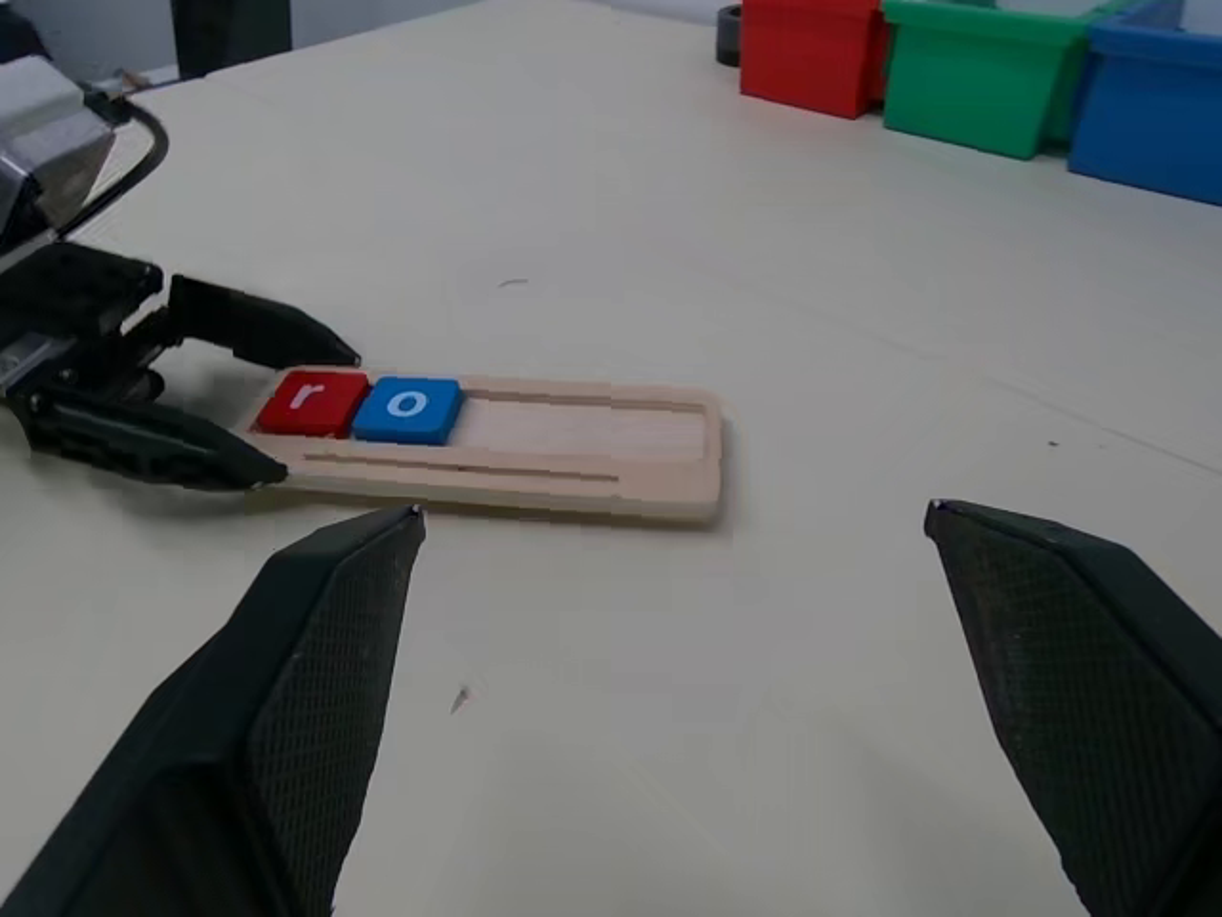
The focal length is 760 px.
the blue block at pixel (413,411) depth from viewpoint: 10 in
